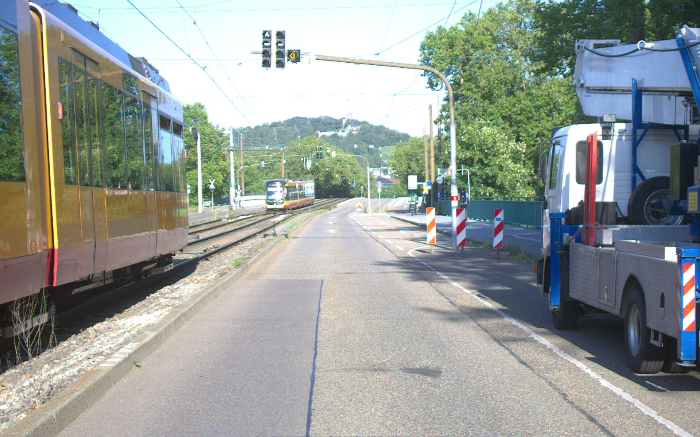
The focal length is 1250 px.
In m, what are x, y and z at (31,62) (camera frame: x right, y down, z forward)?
(-2.91, -1.38, 11.48)

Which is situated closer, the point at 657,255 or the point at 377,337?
the point at 657,255

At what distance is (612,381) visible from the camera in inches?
415

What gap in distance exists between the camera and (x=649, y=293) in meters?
10.8

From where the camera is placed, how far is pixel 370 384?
1026cm

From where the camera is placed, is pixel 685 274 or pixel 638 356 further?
pixel 638 356

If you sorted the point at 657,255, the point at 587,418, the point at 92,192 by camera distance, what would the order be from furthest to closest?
the point at 92,192, the point at 657,255, the point at 587,418

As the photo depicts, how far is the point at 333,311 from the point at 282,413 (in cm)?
785

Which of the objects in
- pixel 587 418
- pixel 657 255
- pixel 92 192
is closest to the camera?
pixel 587 418

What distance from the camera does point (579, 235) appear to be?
13983mm

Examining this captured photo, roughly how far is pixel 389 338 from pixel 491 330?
1.48 meters

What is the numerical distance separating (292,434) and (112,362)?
300cm

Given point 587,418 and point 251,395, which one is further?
point 251,395

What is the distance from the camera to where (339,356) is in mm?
11966

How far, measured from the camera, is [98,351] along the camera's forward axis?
11707mm

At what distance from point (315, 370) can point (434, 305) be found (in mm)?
6861

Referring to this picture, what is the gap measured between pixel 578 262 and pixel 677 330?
3.92 metres

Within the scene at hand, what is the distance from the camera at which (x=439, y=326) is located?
48.9 feet

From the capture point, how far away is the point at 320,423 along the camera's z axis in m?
8.50

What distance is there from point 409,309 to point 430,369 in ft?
18.9

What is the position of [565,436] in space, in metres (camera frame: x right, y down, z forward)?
(1.41, 1.43, 8.10)

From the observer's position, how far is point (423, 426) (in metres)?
8.35

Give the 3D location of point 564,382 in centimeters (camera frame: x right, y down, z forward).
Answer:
(183, 141, 1055)
